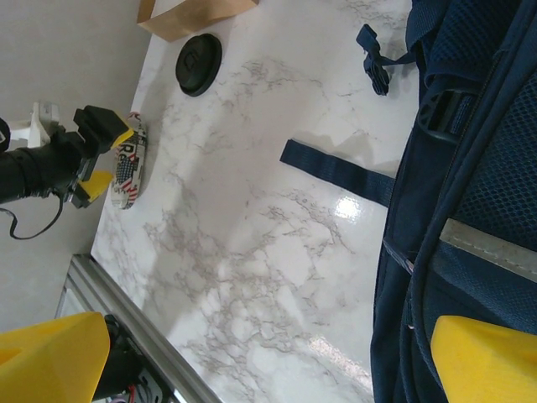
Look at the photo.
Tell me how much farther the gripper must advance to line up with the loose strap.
21.5 centimeters
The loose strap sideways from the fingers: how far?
5.8 centimeters to the right
